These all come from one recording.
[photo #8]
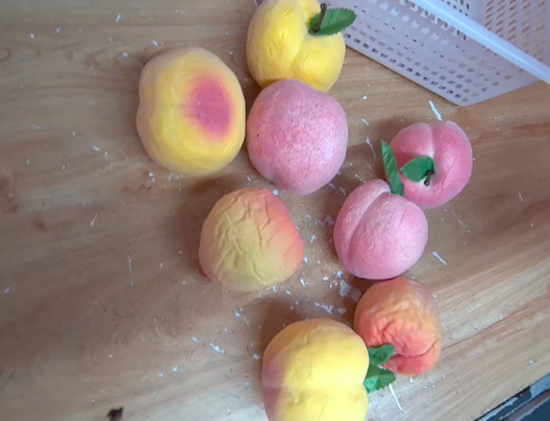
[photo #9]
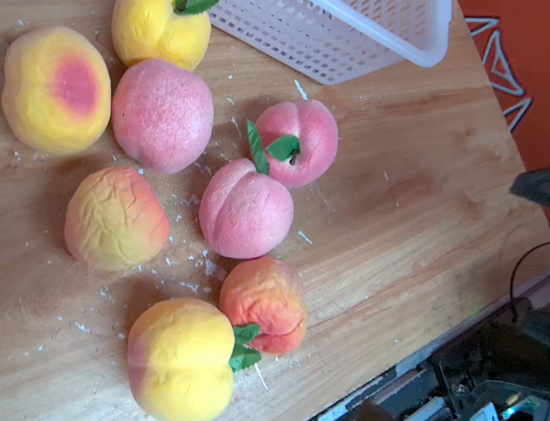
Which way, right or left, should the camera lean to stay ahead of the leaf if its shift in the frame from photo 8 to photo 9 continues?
left

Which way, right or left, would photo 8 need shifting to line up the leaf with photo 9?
left

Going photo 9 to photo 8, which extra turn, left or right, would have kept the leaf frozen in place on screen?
right

